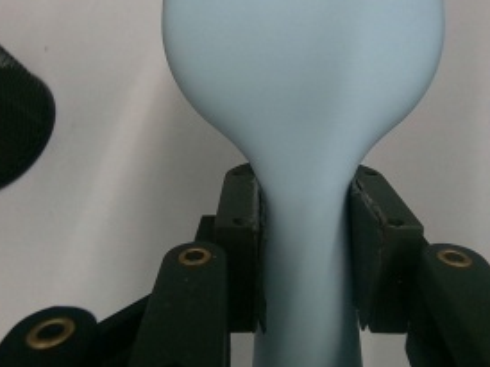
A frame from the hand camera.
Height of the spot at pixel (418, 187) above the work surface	0.0 cm
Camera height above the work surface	18.5 cm
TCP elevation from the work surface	7.6 cm
